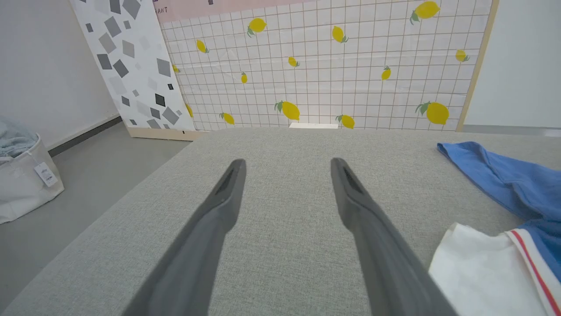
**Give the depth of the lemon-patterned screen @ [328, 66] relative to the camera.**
83.5 centimetres

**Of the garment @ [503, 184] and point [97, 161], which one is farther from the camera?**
Point [97, 161]

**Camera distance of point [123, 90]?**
122.3 centimetres

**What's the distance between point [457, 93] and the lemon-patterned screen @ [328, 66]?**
48.2 centimetres

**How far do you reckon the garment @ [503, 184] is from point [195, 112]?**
118.9 centimetres

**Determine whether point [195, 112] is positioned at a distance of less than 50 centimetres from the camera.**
No

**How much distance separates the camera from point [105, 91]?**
160.7 centimetres

